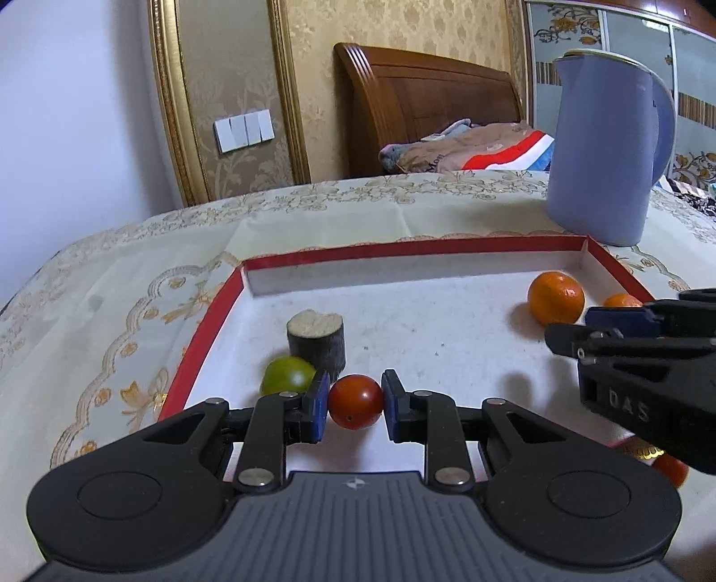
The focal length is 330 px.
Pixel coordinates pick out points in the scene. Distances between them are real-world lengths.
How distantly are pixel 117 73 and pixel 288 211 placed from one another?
2.214ft

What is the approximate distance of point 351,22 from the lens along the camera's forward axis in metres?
0.930

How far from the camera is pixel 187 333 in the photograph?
23.9 cm

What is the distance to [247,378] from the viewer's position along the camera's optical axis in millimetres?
204

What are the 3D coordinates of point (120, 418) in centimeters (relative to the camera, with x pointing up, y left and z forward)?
(-8.3, 16.1, 17.9)

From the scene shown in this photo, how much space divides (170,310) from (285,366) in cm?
17.7

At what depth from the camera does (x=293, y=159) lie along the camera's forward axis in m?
0.946

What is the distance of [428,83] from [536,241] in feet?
4.329

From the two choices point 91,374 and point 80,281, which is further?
point 80,281

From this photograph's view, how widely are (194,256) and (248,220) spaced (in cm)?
9.2

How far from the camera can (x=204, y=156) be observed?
73.9 cm

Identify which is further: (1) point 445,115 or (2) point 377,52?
(1) point 445,115

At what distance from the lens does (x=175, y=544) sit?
37mm

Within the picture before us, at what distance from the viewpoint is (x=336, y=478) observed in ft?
0.198

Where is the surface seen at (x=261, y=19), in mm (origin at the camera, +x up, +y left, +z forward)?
(777, 260, 671)

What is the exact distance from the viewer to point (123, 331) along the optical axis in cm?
25.9

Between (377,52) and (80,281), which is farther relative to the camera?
(377,52)

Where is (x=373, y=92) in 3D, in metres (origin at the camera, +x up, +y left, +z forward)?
(0.704, -0.067, 1.001)

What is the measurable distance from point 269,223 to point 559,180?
0.370m

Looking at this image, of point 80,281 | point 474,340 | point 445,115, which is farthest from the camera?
point 445,115

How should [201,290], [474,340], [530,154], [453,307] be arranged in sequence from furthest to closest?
[530,154] > [201,290] > [453,307] > [474,340]

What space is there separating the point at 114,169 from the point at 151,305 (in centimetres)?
62.3

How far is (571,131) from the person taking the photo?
296 millimetres
